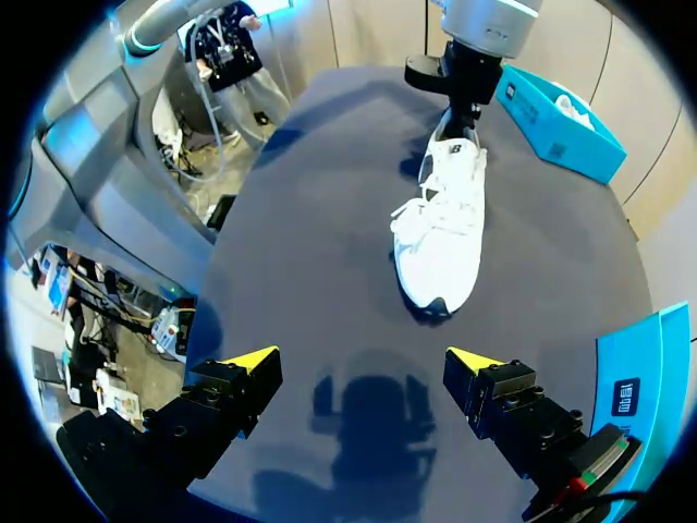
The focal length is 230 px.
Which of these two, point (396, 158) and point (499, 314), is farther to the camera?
point (396, 158)

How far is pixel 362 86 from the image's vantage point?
54.9 cm

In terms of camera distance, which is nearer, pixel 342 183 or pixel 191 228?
pixel 342 183

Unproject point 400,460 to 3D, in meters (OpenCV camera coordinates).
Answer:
(0.041, 0.219, 0.191)

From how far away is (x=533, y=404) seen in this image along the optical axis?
1.98 inches

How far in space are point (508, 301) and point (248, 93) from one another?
1.843 metres

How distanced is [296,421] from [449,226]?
277mm

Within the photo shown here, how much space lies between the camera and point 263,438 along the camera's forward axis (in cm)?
20.7

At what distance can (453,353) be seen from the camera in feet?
0.340

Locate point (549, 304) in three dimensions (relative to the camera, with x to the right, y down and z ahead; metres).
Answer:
(0.267, 0.053, 0.248)

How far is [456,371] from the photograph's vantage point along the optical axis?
0.097 metres

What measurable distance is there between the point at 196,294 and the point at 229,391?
31.86 inches

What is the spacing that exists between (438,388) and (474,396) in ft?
0.578

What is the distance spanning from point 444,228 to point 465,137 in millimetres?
141

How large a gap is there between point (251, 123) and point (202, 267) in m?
1.309

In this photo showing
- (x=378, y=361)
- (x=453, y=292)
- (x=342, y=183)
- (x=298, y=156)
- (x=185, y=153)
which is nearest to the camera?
(x=453, y=292)

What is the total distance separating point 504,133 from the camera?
416mm

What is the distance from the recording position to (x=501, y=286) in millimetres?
267

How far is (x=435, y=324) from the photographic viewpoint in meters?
0.257

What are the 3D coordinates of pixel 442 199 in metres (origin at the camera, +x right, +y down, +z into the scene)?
(0.084, -0.073, 0.228)

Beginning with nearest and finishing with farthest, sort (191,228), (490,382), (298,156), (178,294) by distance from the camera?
(490,382), (298,156), (191,228), (178,294)

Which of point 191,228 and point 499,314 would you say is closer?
point 499,314

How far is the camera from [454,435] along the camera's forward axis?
0.197 m
